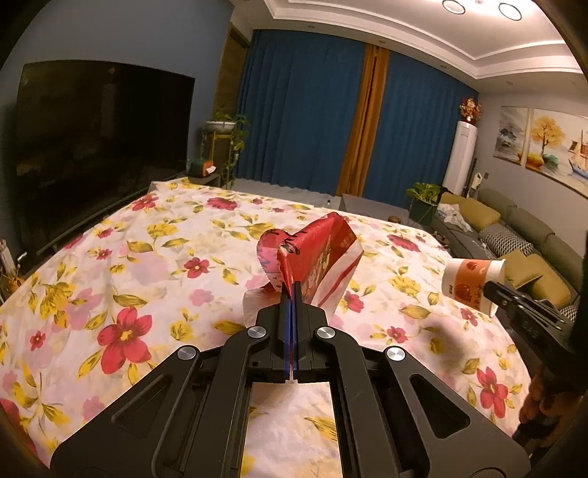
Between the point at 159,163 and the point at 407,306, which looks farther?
the point at 159,163

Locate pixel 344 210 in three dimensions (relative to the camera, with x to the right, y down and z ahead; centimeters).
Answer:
(39.3, -18.0, 164.1)

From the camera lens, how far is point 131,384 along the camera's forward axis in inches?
4.76

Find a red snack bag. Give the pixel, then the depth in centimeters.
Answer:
(316, 257), 15.1 centimeters

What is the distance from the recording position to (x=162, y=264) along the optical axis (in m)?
0.271

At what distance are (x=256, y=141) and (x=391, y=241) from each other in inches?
115.72

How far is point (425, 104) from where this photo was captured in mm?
2408

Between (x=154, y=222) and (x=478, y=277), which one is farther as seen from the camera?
(x=154, y=222)

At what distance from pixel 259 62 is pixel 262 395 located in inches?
137.13

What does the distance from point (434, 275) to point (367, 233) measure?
17.7 centimetres

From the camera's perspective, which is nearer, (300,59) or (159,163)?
(159,163)

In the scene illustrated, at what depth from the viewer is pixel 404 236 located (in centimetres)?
49.9

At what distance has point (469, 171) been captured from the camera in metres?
2.474

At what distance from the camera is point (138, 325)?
17.7 cm

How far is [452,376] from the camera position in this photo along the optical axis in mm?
168

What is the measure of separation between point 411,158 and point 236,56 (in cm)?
282.5

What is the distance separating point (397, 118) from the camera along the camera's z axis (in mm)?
2591

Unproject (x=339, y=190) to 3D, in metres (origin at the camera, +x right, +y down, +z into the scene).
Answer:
(0.691, -0.641, 3.151)

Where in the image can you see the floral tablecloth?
[121,279]
